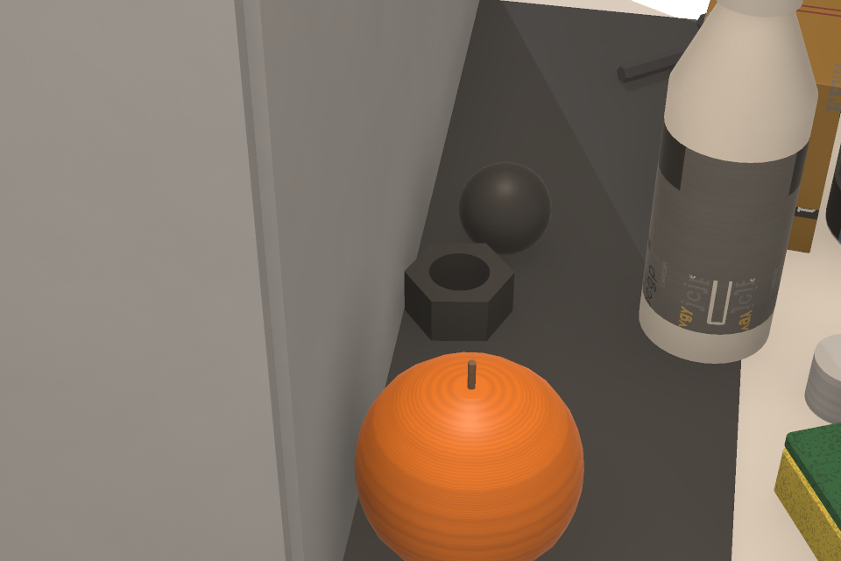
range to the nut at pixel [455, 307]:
21.1 in
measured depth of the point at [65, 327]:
13.2 in
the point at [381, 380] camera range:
20.2 in
